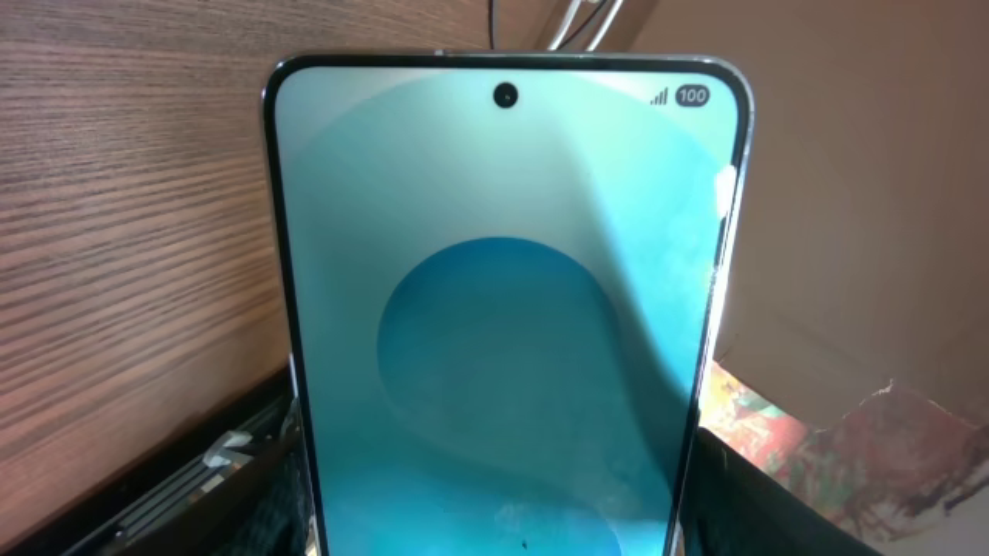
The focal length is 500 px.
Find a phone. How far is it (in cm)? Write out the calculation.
Location: (506, 187)
Edges: (286, 303), (717, 303)
Size in the image = 717 - 286 = 431 px
Physical size ≈ 6.8 cm
Depth = focal length × physical size / size in the image = 500 × 6.8 / 431 = 7.9 cm
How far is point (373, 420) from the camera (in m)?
0.087
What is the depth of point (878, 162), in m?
0.681
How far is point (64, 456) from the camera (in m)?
0.244
